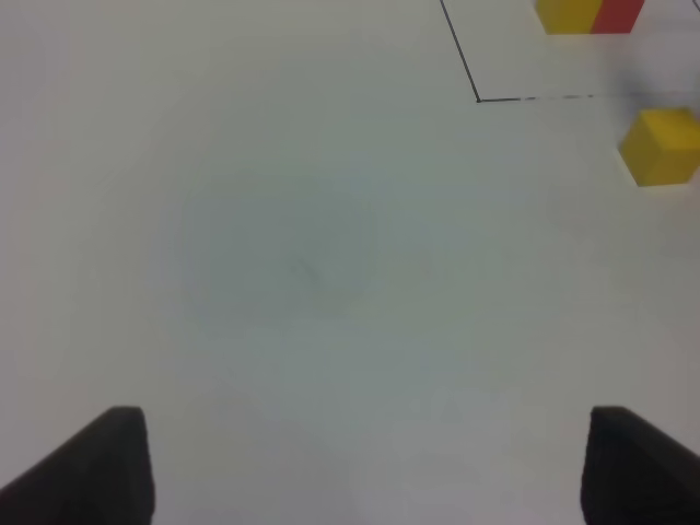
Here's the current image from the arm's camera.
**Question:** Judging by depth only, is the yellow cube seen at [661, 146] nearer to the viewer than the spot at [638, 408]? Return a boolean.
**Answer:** False

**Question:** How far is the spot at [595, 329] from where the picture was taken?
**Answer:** About 0.419 metres.

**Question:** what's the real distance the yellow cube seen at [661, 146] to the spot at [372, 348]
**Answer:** About 0.246 metres.

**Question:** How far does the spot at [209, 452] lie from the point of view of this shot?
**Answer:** About 0.367 metres.

